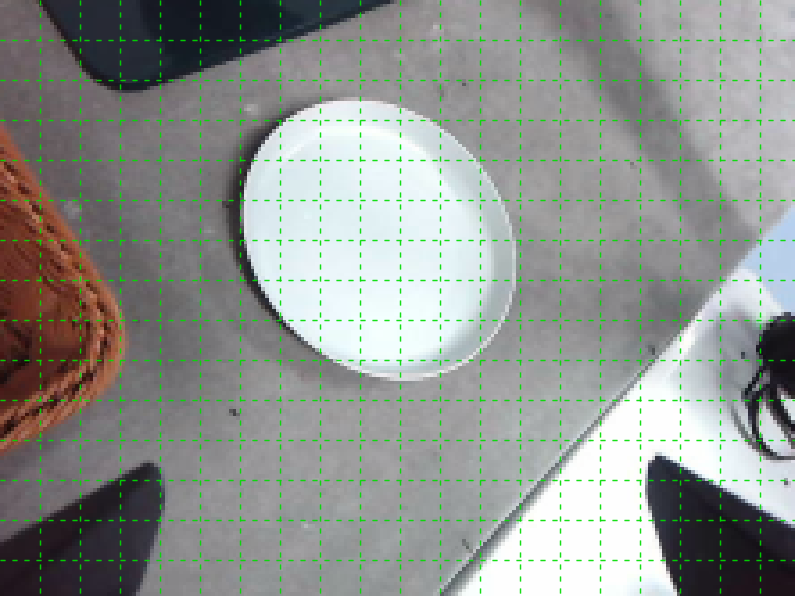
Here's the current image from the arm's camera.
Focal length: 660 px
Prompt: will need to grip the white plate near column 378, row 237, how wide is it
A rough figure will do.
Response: 19 cm

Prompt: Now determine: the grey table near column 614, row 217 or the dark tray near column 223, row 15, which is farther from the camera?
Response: the grey table

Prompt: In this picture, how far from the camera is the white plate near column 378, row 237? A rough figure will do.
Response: 42 cm

